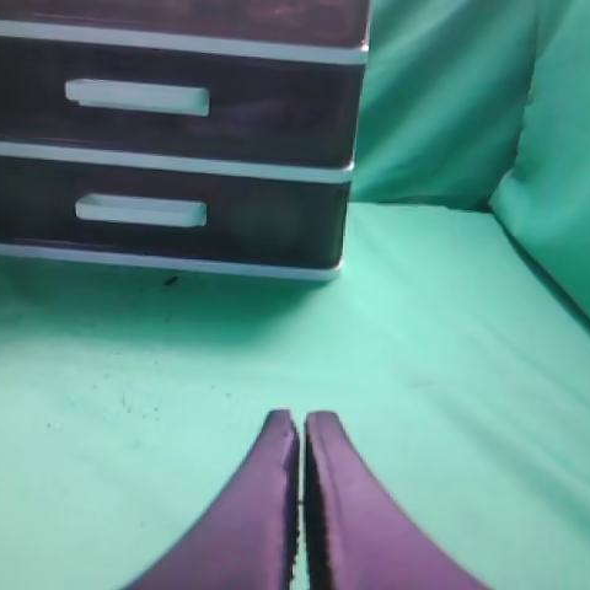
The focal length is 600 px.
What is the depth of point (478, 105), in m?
0.59
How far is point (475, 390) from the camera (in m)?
0.40
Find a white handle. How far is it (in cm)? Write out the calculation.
Location: (91, 92)
Opposite edges: (65, 91), (208, 102)
Size in the image = √((208 − 65)² + (102 − 91)²) = 143 px
Actual size ≈ 11.0 cm
Depth = focal length × actual size / size in the image = 600 × 11.0 / 143 = 46.2 cm
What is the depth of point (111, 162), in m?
0.48
